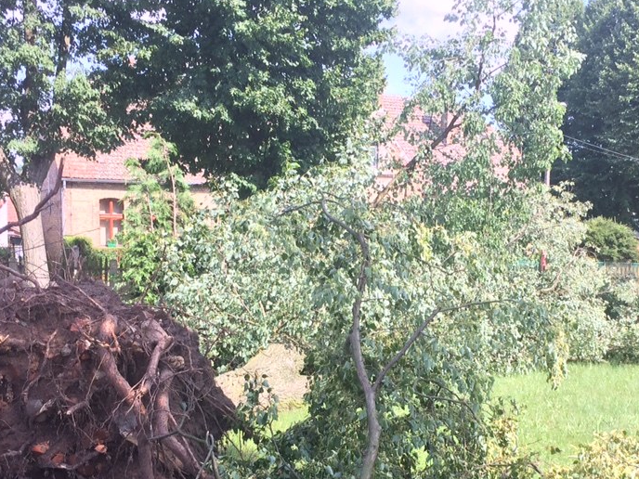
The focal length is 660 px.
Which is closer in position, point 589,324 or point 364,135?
point 589,324

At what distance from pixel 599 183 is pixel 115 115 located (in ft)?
72.2

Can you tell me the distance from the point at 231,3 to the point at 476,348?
29.9 ft

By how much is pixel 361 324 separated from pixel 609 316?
27.4 feet

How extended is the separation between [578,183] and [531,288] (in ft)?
85.9

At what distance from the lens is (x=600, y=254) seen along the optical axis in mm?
20512

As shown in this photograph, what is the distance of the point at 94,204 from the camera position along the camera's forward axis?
2504 centimetres

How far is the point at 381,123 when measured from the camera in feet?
30.6

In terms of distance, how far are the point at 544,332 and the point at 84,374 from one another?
257 cm

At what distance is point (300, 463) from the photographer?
347 centimetres

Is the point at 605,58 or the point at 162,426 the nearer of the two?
the point at 162,426

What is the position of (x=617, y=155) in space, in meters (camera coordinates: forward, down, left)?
(26.79, -3.51, -12.43)

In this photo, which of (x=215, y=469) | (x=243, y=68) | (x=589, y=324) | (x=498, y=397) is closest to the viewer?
(x=215, y=469)

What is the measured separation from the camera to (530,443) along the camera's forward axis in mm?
5433

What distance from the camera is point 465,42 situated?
865 centimetres

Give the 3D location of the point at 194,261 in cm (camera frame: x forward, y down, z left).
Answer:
(784, 25, 143)

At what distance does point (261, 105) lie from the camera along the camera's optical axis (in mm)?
11552

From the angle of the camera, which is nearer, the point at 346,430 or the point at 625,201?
the point at 346,430

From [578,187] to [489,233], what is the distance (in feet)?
74.4

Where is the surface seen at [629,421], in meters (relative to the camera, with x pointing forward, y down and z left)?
(6.04, 1.73, -2.93)

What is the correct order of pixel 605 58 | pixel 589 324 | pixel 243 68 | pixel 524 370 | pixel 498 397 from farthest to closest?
pixel 605 58
pixel 243 68
pixel 589 324
pixel 524 370
pixel 498 397

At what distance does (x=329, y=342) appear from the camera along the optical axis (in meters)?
3.74

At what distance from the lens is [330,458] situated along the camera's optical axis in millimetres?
3351
